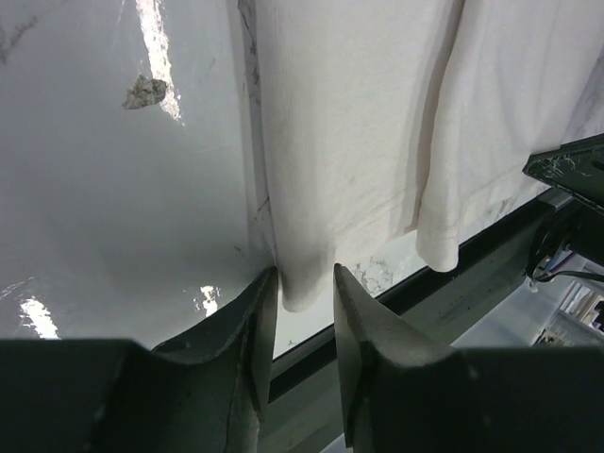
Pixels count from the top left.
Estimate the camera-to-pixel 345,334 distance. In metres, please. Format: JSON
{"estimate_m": 0.093}

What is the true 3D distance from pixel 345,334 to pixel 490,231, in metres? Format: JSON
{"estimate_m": 0.273}

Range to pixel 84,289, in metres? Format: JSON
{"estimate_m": 0.104}

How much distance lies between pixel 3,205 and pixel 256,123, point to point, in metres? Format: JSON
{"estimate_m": 0.066}

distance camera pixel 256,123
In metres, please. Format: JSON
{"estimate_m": 0.111}

